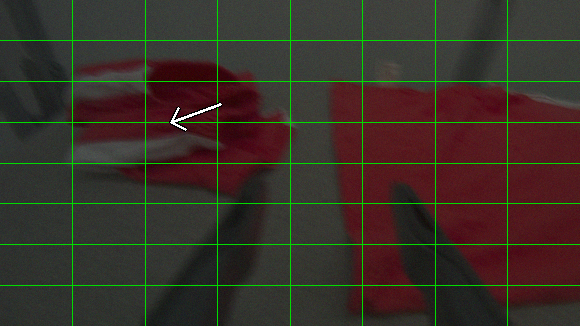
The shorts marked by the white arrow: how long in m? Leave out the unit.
0.200
